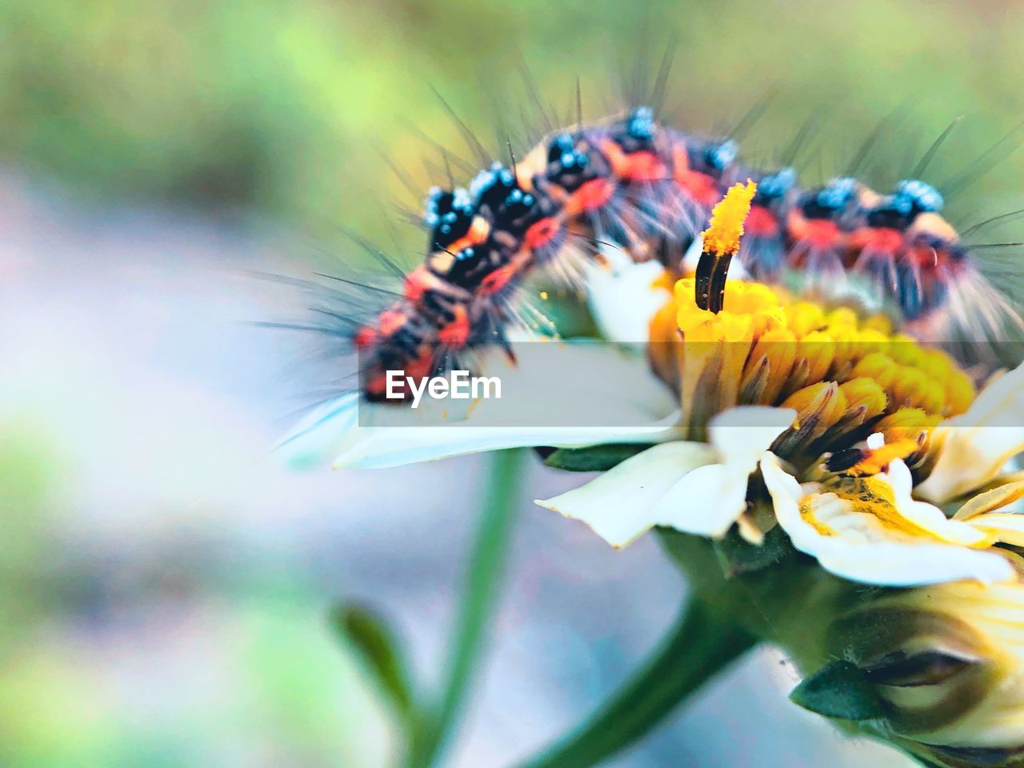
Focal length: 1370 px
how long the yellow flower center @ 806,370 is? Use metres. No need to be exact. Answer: I'd guess 0.01 metres.
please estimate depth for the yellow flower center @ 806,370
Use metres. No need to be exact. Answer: 0.04 metres.
